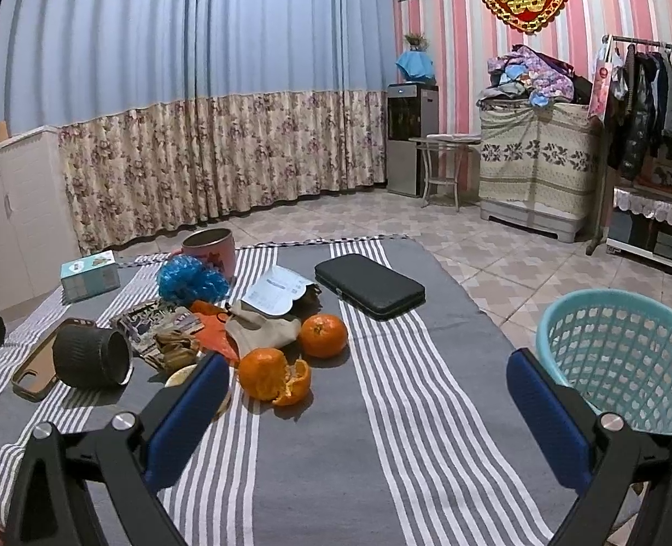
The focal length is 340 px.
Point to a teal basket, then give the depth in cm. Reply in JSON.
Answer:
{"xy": [633, 353], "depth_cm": 31.9}

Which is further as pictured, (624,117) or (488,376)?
(624,117)

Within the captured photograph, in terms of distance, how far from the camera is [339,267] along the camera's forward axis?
47.9cm

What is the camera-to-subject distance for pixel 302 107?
2.571 m

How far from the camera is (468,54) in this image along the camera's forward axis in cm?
224.4

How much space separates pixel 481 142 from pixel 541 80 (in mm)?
635

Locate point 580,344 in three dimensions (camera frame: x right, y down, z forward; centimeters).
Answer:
(32.8, 10.3, 36.2)

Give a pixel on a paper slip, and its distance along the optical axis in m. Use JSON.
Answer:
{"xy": [279, 293], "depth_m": 0.369}

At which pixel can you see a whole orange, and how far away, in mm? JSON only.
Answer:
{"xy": [321, 333], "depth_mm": 318}

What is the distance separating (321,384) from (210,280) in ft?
0.731

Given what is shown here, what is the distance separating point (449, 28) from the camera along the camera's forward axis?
226.9cm

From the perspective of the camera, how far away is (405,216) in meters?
2.358

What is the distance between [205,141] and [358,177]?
146.8 centimetres

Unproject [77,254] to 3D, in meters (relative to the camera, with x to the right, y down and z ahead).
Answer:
(-1.559, -0.077, 1.585)

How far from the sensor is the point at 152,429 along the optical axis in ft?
0.222

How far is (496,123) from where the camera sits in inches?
73.74

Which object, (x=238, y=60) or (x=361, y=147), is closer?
(x=238, y=60)

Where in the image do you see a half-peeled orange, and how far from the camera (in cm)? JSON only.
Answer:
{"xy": [272, 375], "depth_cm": 27.0}

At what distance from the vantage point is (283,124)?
2.547 metres

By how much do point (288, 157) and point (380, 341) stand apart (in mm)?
2595
